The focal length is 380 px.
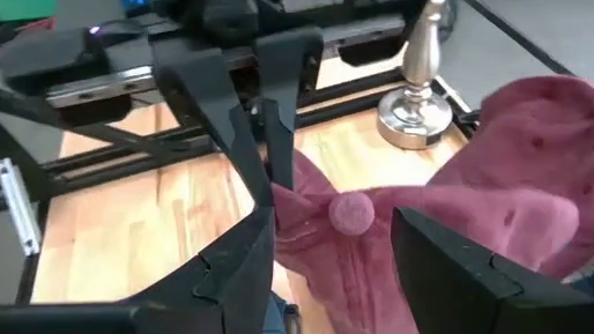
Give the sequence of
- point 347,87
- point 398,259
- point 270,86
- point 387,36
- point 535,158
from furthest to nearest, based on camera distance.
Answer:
point 347,87 → point 535,158 → point 387,36 → point 270,86 → point 398,259

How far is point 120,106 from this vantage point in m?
0.194

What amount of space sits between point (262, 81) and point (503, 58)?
7.716ft

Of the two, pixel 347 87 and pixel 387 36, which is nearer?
pixel 387 36

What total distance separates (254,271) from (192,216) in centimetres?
55.5

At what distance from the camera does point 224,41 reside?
16.6 centimetres

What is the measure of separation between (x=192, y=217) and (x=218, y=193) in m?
0.058

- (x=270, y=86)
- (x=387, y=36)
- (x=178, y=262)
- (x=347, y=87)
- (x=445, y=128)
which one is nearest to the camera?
(x=270, y=86)

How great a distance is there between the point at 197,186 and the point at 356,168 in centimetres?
27.5

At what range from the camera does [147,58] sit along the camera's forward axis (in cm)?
17.2

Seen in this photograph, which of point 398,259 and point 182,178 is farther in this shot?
point 182,178

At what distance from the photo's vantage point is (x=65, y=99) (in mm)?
166

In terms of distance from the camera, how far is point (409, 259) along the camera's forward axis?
0.091 metres

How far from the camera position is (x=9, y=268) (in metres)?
0.591

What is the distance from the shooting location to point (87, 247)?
23.29 inches

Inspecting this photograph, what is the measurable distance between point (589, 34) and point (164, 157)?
8.484ft

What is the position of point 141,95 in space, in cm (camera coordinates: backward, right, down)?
(-19.7, -8.2, -3.8)

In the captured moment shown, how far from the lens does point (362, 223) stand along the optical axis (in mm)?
146

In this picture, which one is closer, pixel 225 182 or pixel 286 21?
pixel 286 21

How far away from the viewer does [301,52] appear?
0.162 metres

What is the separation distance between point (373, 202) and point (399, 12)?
0.343 ft

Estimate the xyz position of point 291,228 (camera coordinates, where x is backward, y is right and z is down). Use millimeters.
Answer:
(-154, -2, 25)

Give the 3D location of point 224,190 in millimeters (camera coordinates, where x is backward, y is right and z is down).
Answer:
(-635, -122, 38)
